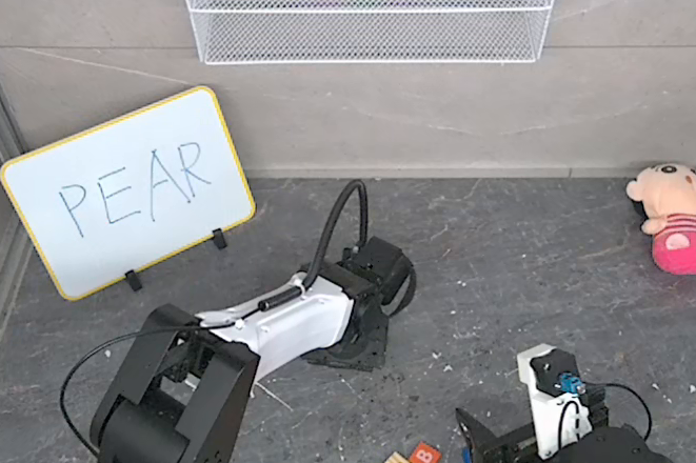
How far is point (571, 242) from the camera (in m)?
1.16
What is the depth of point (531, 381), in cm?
65.7
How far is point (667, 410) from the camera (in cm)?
97.6
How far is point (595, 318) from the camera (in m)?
1.07
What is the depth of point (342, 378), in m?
1.01
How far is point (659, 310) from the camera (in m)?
1.07
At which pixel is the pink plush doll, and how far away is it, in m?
(678, 202), 1.113 m
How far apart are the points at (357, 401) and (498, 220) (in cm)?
37.7
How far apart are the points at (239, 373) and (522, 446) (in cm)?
26.7
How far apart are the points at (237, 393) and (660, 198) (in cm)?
78.8
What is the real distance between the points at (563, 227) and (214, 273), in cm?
53.1
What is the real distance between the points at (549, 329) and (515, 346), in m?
0.05
